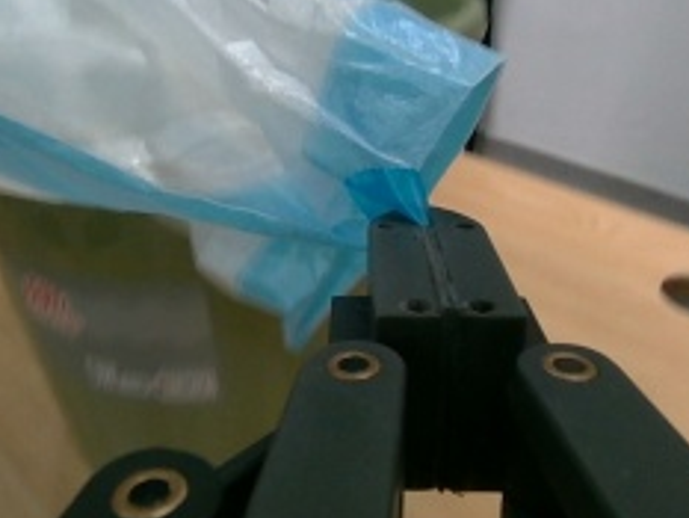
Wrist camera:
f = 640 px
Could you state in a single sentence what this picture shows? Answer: The picture shows a black gripper pinching a translucent white and blue plastic sheet or bag in front of an olive-green container.
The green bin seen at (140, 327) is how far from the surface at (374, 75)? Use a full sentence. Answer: The estimated distance from the green bin seen at (140, 327) to the surface at (374, 75) is 11.3 cm.
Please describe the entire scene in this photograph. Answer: A black gripper with closed jaws holds the edge of a thin, translucent white and blue plastic material. Behind it on the left is an olive-green container with a grey label, and a light wood-toned surface extends to the right. A pale grey panel with a darker strip along its bottom is visible in the upper right.
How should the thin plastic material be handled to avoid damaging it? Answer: It should be held firmly but moved slowly and gently so that it does not tear.
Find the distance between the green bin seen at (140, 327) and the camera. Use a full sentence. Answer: The distance between the lens and the green bin seen at (140, 327) is 21.1 cm.
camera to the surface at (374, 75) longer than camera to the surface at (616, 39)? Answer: No
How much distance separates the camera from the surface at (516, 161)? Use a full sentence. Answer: The camera is separated from the surface at (516, 161) by 204.1 cm.
